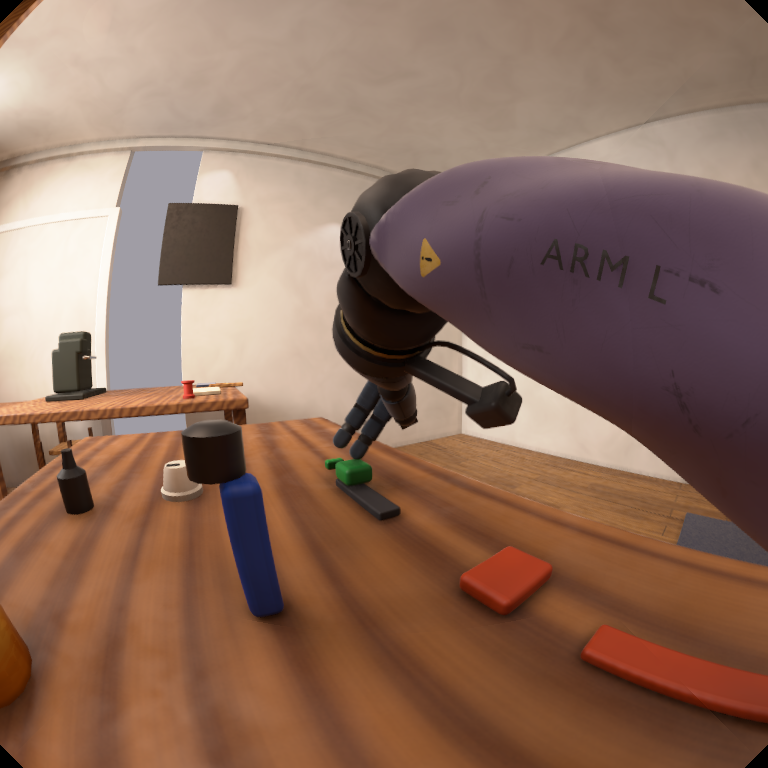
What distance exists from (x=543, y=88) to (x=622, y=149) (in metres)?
0.91

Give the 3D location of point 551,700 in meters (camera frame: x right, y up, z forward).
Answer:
(0.062, -0.118, 0.063)

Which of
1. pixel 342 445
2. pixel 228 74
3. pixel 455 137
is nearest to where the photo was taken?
pixel 342 445

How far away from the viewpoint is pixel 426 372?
0.18 metres

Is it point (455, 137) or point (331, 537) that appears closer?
point (331, 537)

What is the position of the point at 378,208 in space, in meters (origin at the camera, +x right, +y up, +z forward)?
(-0.002, 0.069, 0.112)

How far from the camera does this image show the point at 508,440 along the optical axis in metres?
3.12

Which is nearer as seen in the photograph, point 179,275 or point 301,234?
point 179,275

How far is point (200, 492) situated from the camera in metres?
0.26

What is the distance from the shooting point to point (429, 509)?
0.24 metres

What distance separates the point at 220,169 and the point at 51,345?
204.6cm

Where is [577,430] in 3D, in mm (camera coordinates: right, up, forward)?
(1716, -412, 2438)

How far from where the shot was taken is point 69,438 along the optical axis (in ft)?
5.24

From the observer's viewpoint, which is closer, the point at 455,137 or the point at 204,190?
the point at 204,190

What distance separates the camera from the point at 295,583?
0.15 metres

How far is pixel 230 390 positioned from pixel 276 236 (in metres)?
1.56

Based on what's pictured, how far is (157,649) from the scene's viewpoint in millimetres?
80

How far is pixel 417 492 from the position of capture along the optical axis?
0.921 feet

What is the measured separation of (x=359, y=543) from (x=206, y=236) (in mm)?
2697

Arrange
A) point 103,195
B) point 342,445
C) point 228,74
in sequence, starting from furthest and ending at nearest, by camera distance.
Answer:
point 103,195 → point 228,74 → point 342,445

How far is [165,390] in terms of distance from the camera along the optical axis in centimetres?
164.0

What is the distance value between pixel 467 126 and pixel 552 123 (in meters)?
0.76

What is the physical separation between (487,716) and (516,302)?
136mm
